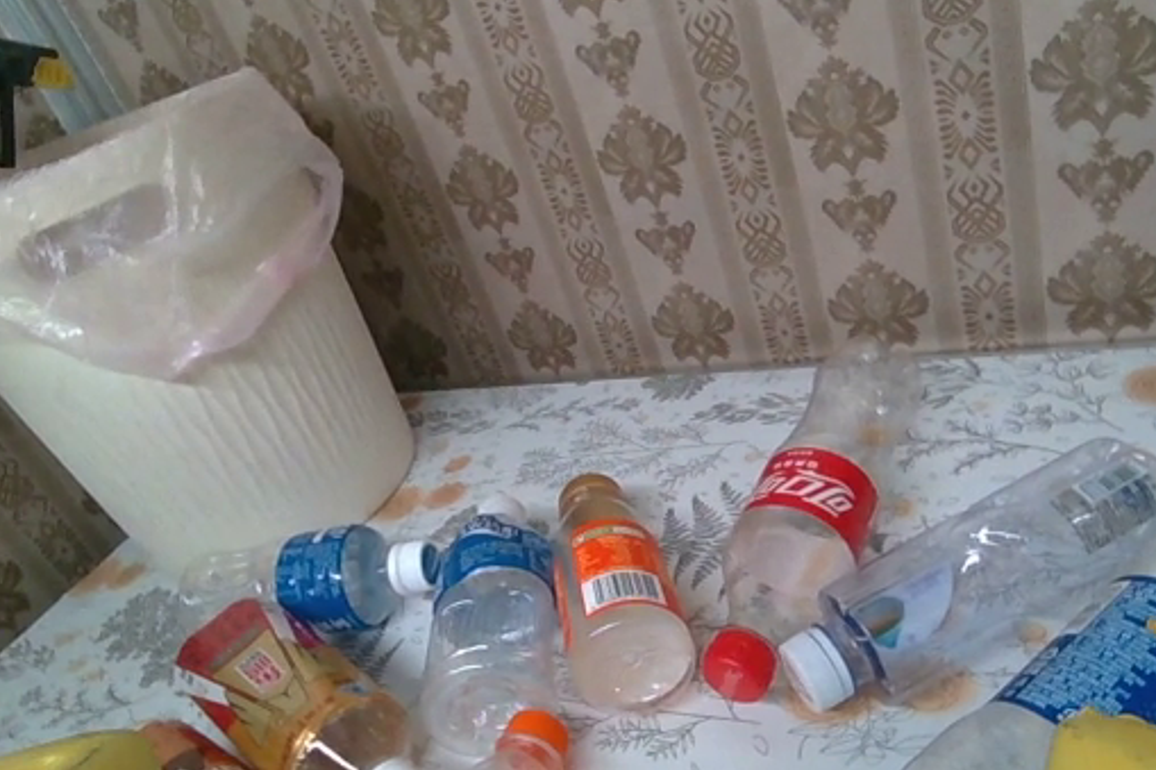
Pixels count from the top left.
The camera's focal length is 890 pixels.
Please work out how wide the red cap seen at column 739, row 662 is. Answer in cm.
about 3.1 centimeters
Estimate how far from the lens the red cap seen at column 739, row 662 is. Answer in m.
about 0.374 meters
